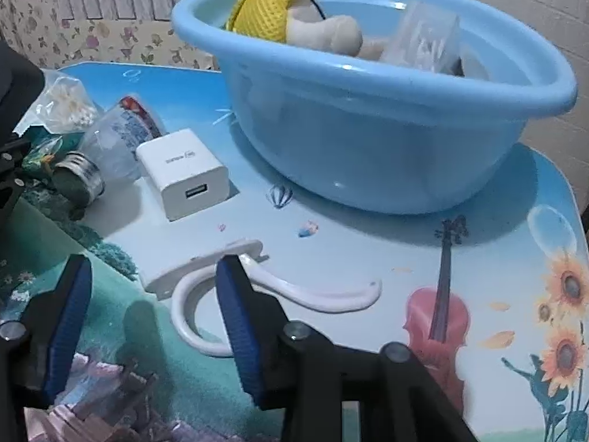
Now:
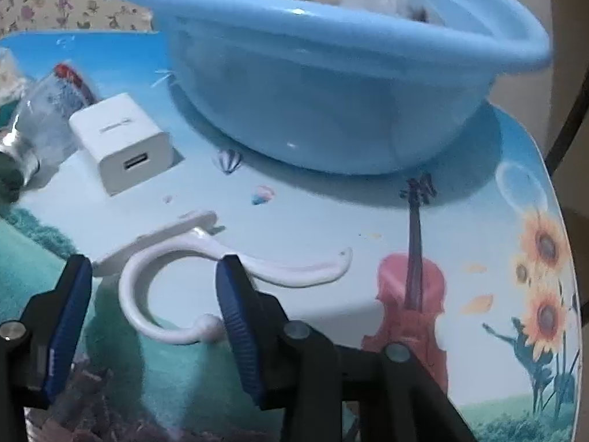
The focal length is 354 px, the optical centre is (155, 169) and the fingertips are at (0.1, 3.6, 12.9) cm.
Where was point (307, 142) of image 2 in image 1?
[351, 182]
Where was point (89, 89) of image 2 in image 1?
[153, 122]
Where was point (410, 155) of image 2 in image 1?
[444, 196]
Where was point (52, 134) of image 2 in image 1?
[118, 161]
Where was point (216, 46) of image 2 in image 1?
[274, 91]
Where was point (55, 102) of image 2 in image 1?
[121, 132]
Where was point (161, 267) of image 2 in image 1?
[210, 287]
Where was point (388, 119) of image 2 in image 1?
[423, 161]
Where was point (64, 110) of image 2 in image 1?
[128, 139]
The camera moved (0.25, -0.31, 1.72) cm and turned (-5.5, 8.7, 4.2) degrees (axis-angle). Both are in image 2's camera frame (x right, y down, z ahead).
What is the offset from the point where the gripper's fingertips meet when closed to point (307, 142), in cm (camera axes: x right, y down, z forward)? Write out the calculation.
Match in image 1: (351, 182)
Lens distortion: too large to triangulate
Depth by eye ≈ 13.7 cm
Right of the camera ≈ 6.3 cm
Down from the camera ≈ -1.1 cm
Offset = (right, down, depth) - fingertips = (6.3, -1.1, 13.7) - (0.1, 3.6, 12.9) = (6.2, -4.7, 0.8) cm
Between the fingers? no
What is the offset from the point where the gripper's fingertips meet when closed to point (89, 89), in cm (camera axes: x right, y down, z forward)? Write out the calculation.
Match in image 1: (153, 122)
Lens distortion: small
With the camera's turn undone = (153, 122) rotated by (5.5, -8.7, -4.2) degrees = (93, 88)
Shift in x = 93 - 89 = 4 px, too small to triangulate
Depth by eye ≈ 21.0 cm
Right of the camera ≈ -4.0 cm
Down from the camera ≈ -4.9 cm
Offset = (right, down, depth) - fingertips = (-4.0, -4.9, 21.0) - (0.1, 3.6, 12.9) = (-4.1, -8.5, 8.1) cm
Between the fingers? no
